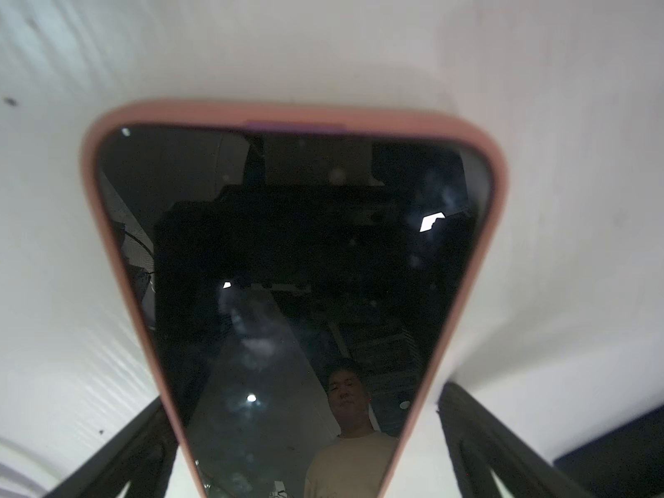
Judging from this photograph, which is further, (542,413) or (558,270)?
(542,413)

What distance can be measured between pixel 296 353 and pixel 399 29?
0.232ft

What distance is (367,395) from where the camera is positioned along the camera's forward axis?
3.36 inches

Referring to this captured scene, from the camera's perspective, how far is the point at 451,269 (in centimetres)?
7.1

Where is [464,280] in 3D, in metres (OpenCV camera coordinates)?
(0.033, 0.007, 0.073)

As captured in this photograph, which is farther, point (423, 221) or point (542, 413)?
point (542, 413)

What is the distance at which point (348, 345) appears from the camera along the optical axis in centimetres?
7.6

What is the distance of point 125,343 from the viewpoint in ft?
0.266

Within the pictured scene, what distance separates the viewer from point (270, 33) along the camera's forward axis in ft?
0.155

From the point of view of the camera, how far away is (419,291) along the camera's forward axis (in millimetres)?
72

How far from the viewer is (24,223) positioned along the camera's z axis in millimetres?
60

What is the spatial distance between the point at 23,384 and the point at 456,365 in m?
0.146

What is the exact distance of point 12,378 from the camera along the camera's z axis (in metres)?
0.086

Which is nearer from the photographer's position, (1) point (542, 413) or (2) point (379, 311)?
(2) point (379, 311)

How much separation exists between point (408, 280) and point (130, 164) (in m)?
0.066

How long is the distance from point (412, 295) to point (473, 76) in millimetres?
45

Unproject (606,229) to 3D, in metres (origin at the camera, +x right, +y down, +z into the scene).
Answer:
(0.065, -0.004, 0.072)

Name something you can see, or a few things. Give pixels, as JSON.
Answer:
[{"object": "pink-cased phone", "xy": [293, 258]}]
